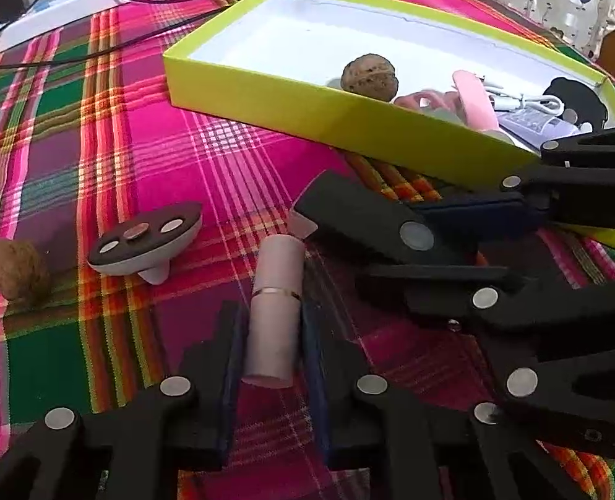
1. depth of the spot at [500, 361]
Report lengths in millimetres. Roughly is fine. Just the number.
79
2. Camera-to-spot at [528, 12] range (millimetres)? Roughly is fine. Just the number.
591
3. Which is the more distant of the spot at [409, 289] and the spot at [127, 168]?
spot at [127, 168]
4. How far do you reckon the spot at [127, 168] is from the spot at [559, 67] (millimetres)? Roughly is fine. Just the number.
303
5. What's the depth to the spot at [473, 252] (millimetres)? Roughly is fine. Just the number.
132
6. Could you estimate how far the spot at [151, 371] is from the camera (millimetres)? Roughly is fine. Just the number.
117
